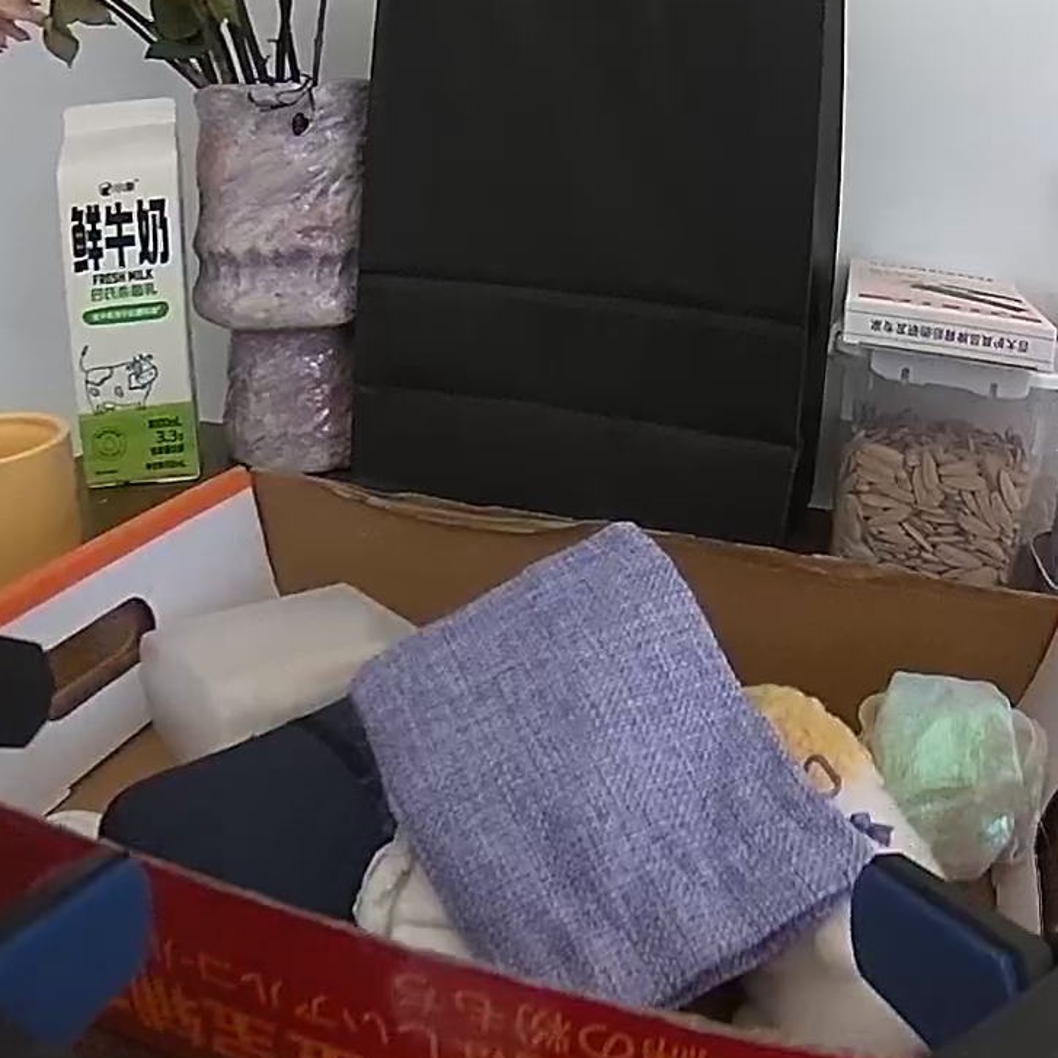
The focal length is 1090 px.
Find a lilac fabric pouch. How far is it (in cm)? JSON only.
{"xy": [611, 825], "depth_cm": 25.0}
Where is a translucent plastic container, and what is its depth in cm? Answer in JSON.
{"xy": [942, 438], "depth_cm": 49.6}
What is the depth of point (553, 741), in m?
0.269
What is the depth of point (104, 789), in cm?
34.5
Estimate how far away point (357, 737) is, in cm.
31.3
